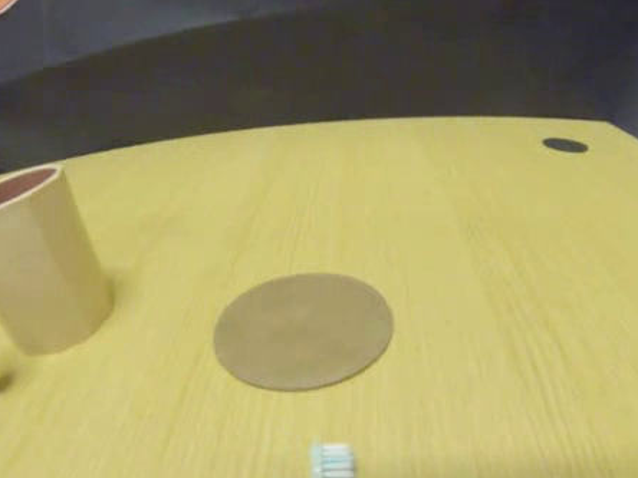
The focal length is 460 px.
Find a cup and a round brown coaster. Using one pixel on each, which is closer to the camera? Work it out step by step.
Cup: at (22, 251), depth ≈ 20.1 cm
Round brown coaster: at (309, 326), depth ≈ 24.5 cm
Depths: 20.1 < 24.5
Closer to the camera: cup
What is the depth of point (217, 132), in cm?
61.7
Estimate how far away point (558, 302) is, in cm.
23.8
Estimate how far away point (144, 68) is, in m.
0.548
